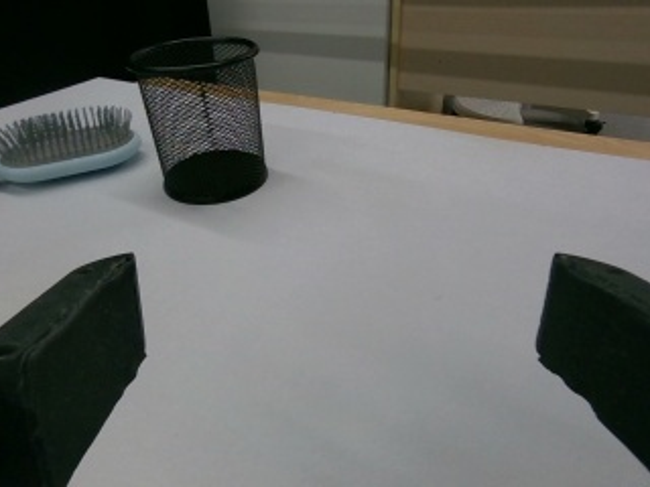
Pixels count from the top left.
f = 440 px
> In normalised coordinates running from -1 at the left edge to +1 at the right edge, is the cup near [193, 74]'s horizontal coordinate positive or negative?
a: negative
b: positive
a
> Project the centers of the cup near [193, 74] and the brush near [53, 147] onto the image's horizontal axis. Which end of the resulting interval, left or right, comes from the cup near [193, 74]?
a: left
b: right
b
